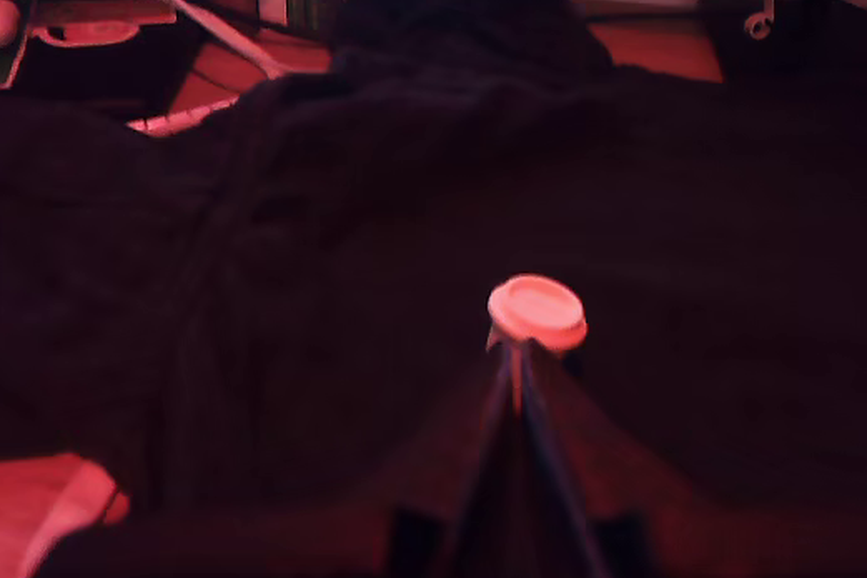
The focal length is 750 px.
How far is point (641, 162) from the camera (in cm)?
41.5
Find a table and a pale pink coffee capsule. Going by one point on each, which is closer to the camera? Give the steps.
Table: at (746, 289), depth: about 34.7 cm
Pale pink coffee capsule: at (538, 312), depth: about 26.7 cm
Compare the depths: 26.7 < 34.7
Closer to the camera: pale pink coffee capsule
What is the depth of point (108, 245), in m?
0.286
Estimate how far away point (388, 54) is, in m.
0.439
